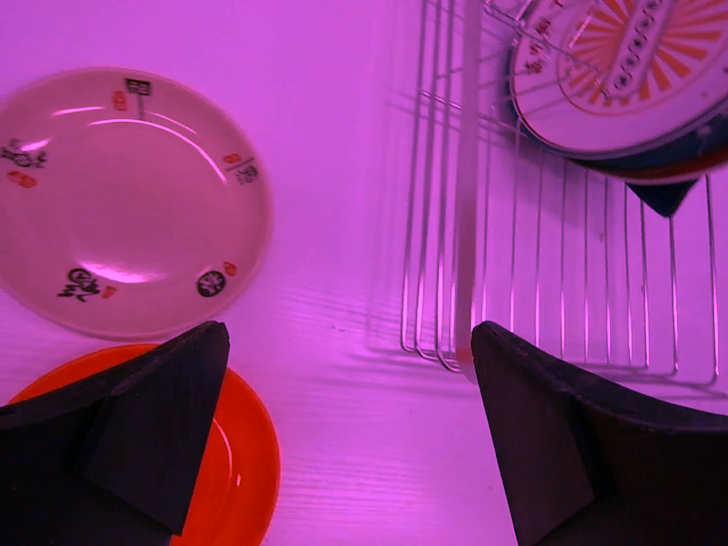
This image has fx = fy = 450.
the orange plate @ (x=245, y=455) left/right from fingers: 2.6 inches left
